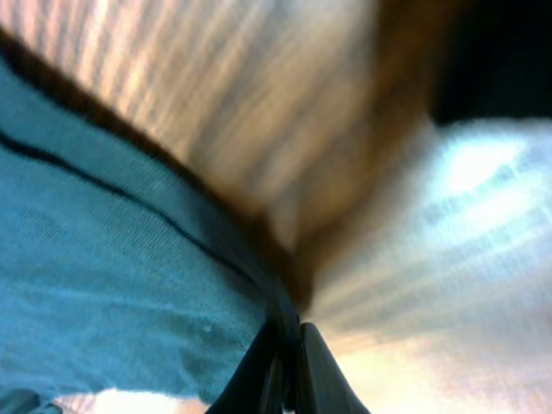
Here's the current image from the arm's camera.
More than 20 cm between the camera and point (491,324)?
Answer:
nope
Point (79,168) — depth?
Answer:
About 7.5 cm from the camera.
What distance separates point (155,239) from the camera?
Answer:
It's 8.7 cm away.
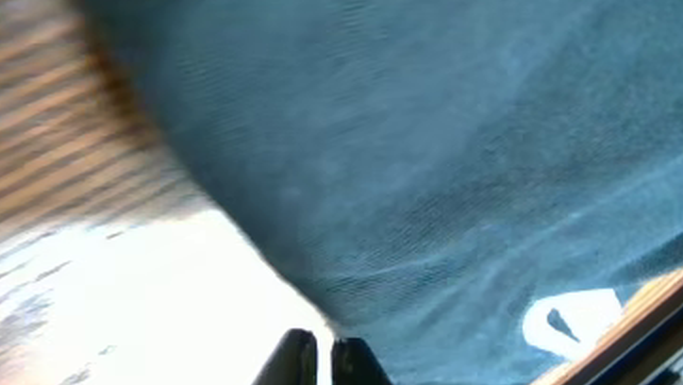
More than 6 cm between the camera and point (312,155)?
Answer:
yep
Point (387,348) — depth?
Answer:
About 12.3 cm from the camera.
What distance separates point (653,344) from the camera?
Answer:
It's 28.7 cm away.
